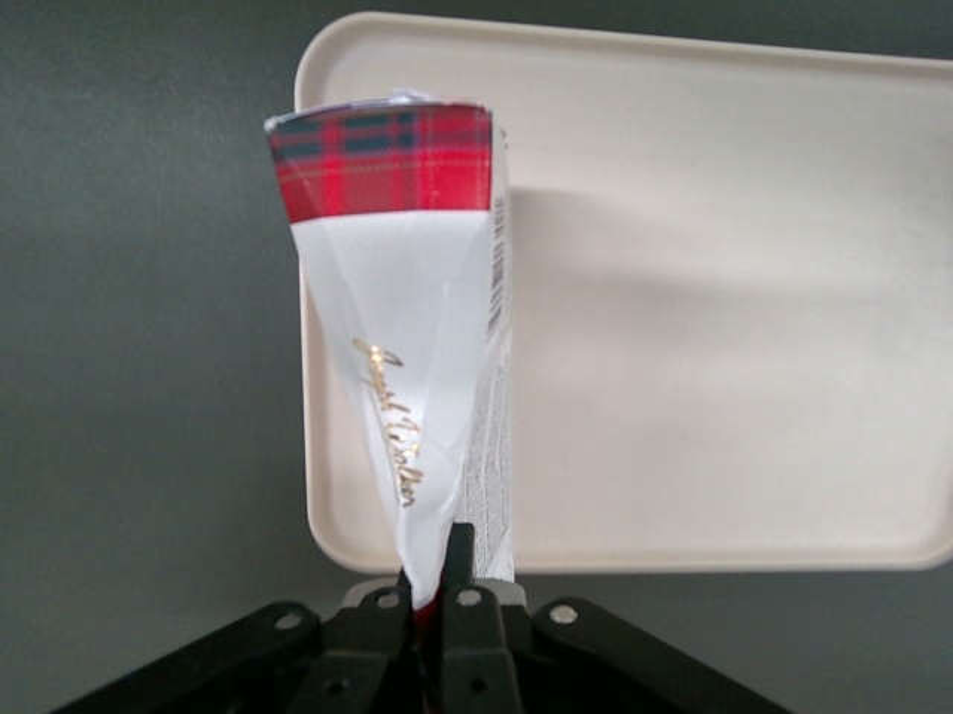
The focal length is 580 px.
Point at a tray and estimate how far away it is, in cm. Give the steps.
Position in the image: (733, 208)
Opposite edges: (624, 36), (624, 570)
Apparent size = 570 - 36 = 534 px
Real size: about 27.2 cm
Depth = focal length * real size / apparent size = 580 * 27.2 / 534 = 29.5 cm
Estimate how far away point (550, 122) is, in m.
0.261
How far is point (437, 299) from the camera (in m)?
0.117
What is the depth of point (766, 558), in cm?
33.3
